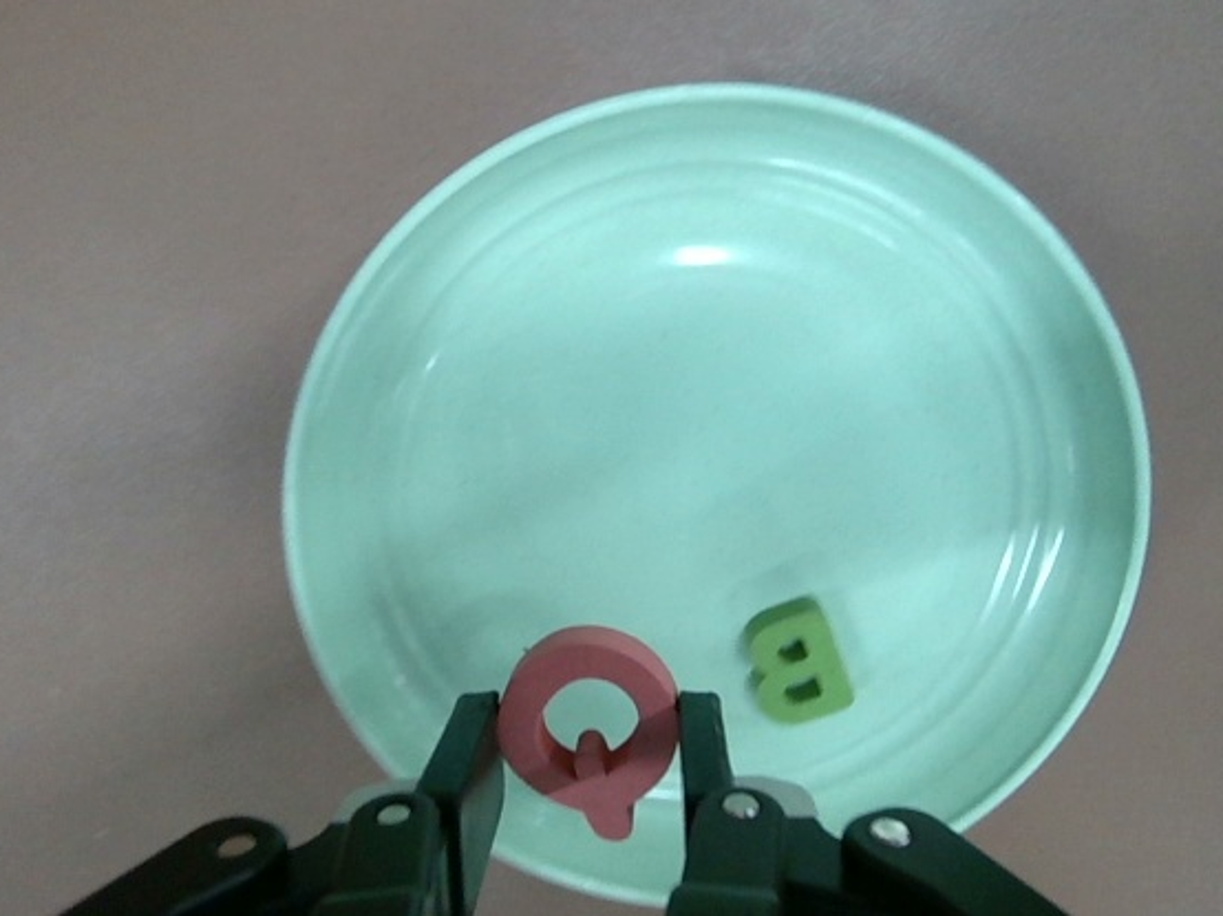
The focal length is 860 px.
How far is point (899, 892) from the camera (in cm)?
9.8
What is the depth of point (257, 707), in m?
0.235
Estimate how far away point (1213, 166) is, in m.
0.202
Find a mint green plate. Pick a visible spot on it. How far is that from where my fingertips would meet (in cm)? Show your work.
Where the fingertips would meet: at (586, 738), depth ≈ 16.4 cm
Mint green plate: at (709, 356), depth ≈ 21.0 cm
Forward = object depth − fingertip depth = 21.0 − 16.4 = 4.6 cm
Right of the fingertips ≈ 2.7 cm
Down from the fingertips ≈ -7.7 cm
Distance = √(forward² + right² + down²) = √(4.6² + 2.7² + (-7.7)²) = 9.4 cm
